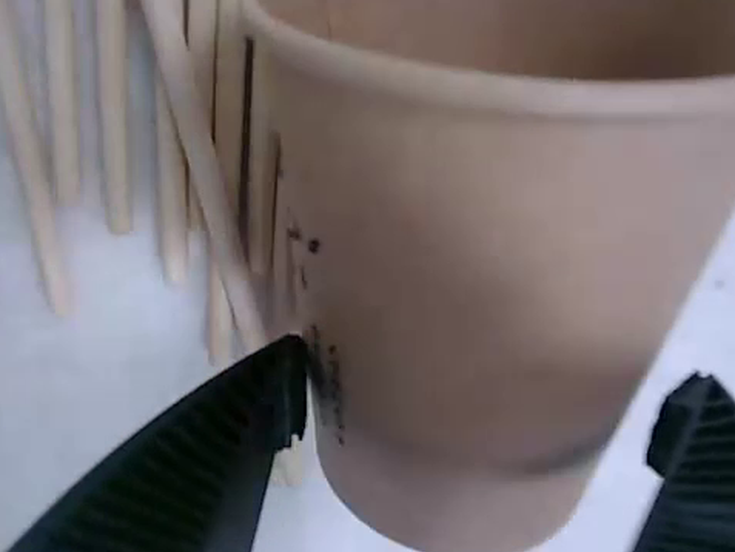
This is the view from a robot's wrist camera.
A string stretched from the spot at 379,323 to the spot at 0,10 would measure 10 centimeters.
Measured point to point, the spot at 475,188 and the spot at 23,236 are 12 centimeters apart.
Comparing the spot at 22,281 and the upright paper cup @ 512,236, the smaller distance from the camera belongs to the upright paper cup @ 512,236.
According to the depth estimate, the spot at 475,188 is 8 centimeters from the camera.
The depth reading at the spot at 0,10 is 13 centimeters.
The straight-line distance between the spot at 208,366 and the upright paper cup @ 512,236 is 12 centimeters.
